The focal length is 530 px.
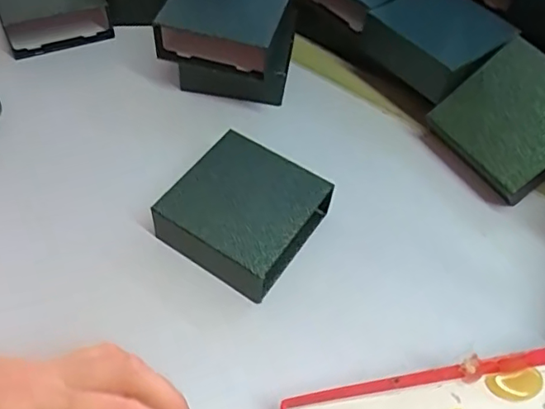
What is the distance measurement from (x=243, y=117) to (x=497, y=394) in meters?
0.283

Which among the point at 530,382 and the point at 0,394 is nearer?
the point at 0,394

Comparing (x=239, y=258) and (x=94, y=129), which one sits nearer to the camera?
(x=239, y=258)

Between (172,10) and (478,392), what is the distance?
34.1cm

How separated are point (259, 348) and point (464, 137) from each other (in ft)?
0.733

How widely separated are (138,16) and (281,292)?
0.307m

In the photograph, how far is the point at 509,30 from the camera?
436 millimetres

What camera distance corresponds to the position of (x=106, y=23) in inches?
19.29

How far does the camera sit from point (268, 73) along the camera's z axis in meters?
0.428

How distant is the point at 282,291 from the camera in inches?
14.16

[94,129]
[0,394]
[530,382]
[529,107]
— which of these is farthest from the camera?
[94,129]

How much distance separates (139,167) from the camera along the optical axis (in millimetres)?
459

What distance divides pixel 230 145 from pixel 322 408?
7.33 inches

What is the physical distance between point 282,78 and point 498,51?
169 mm

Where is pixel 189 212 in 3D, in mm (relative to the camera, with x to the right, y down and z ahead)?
(-53, 5, 334)

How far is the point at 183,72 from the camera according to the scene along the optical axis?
1.429ft

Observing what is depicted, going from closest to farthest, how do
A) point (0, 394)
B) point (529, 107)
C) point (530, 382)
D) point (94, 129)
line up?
1. point (0, 394)
2. point (530, 382)
3. point (529, 107)
4. point (94, 129)

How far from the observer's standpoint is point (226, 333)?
0.344m

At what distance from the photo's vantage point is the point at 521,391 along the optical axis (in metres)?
0.315

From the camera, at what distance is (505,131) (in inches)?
15.75

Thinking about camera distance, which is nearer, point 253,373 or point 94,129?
point 253,373

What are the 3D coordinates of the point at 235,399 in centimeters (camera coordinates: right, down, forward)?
(-2.3, 11.8, 31.9)

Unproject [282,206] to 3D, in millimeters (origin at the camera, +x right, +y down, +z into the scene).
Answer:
(7, 1, 345)
